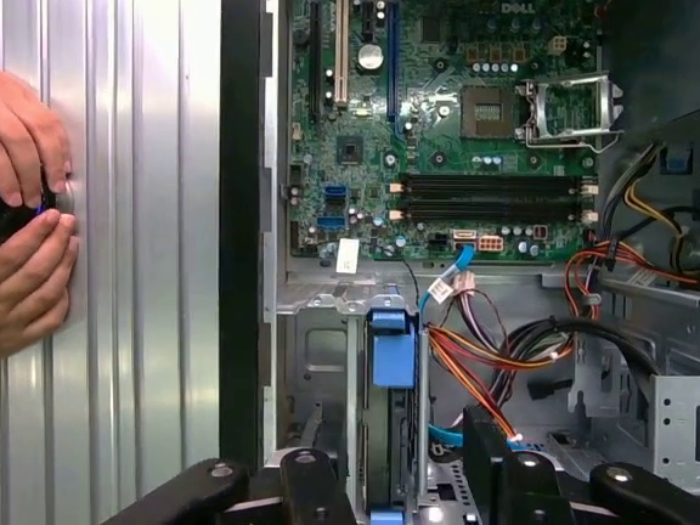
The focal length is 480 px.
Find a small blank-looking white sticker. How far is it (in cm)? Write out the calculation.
Location: (348, 246)
Edge pixels: (346, 272), (349, 239)
Size in pixels = √((349 - 346)² + (272 - 239)²) = 33 px
Real size ≈ 2.3 cm
Depth = focal length · real size / size in pixels = 480 · 2.3 / 33 = 33.5 cm
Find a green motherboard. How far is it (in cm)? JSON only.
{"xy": [412, 165], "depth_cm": 38.7}
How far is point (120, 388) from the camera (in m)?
0.409
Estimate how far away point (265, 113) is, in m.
0.236
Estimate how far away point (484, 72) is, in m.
0.383
